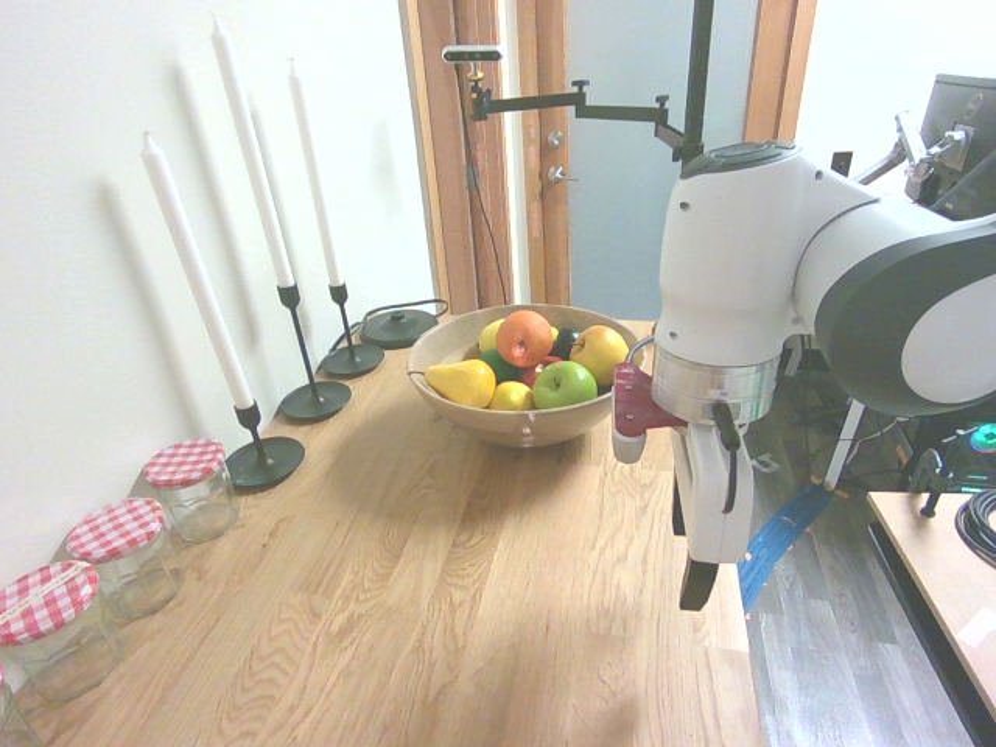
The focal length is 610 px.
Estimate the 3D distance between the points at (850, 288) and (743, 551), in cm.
18.1
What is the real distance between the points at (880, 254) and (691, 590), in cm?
29.1
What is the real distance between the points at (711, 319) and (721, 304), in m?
0.013
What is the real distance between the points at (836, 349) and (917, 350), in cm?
3.8
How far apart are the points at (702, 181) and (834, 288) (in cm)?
9.9
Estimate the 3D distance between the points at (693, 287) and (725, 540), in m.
0.166
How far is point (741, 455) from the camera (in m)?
0.398
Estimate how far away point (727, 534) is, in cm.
39.8
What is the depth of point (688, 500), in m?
0.433
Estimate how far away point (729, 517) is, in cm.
39.4
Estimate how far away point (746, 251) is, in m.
0.370
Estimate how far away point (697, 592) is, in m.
0.488
